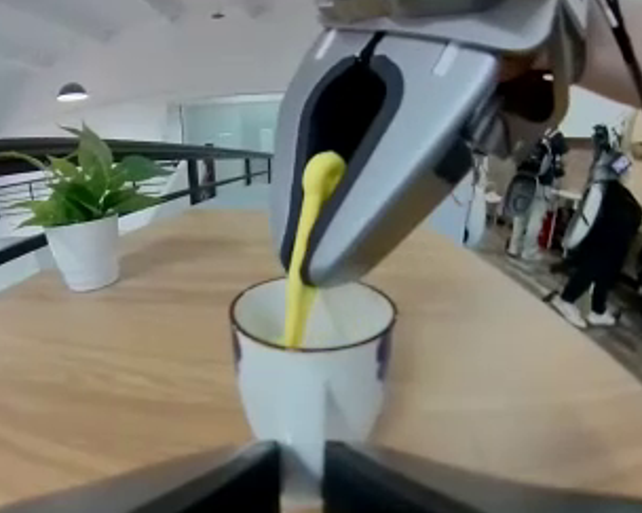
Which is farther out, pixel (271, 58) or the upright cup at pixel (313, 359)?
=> pixel (271, 58)
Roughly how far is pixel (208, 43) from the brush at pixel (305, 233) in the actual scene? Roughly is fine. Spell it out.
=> six hundred forty-four centimetres
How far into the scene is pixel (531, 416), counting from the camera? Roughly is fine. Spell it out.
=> nineteen centimetres
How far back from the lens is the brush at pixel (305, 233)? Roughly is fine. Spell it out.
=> thirteen centimetres
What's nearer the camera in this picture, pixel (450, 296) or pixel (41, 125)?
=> pixel (450, 296)
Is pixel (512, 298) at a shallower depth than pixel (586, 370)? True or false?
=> false
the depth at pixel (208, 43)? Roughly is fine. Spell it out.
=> four hundred ninety-five centimetres
